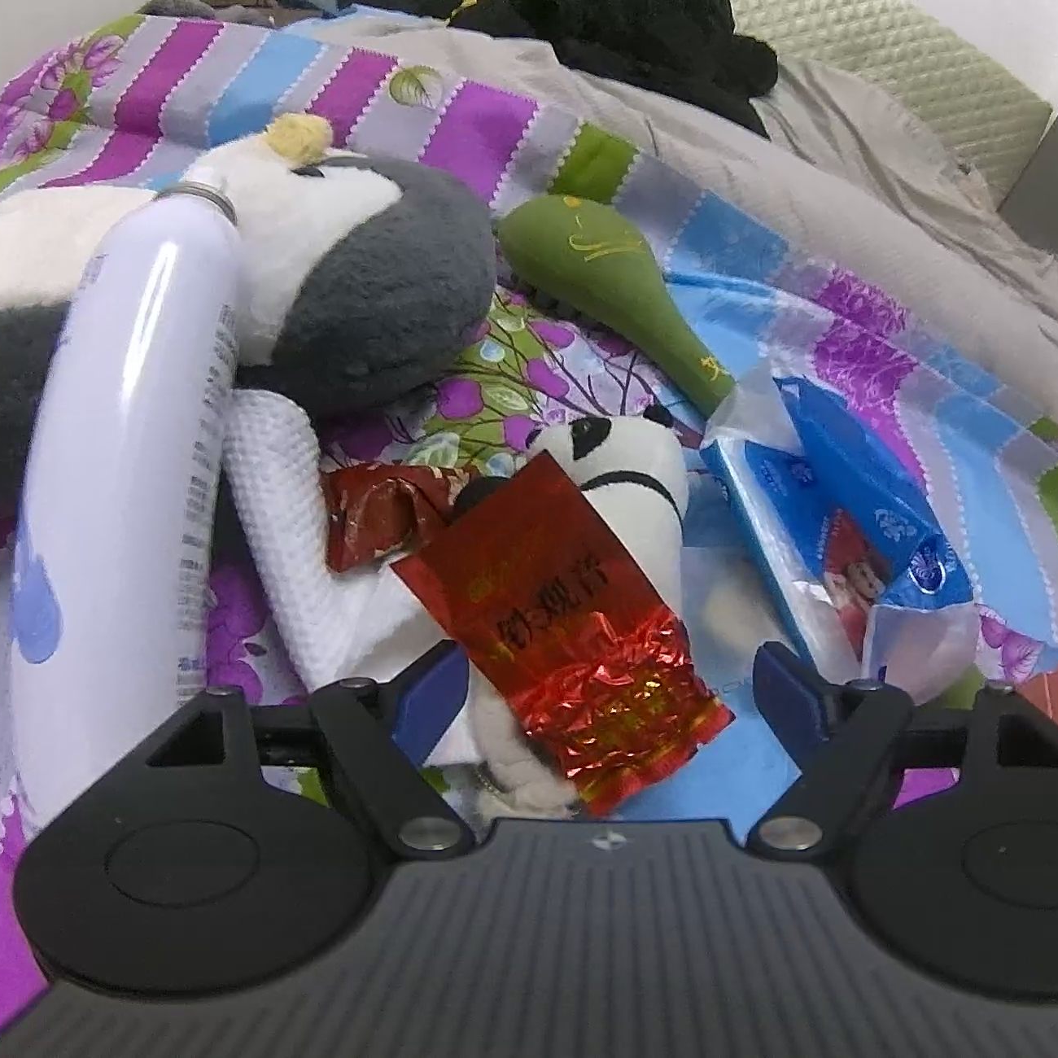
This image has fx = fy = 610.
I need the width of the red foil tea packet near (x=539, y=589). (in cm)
around 5.5 cm
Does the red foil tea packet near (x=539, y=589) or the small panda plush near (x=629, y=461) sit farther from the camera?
the small panda plush
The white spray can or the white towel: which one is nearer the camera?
the white spray can
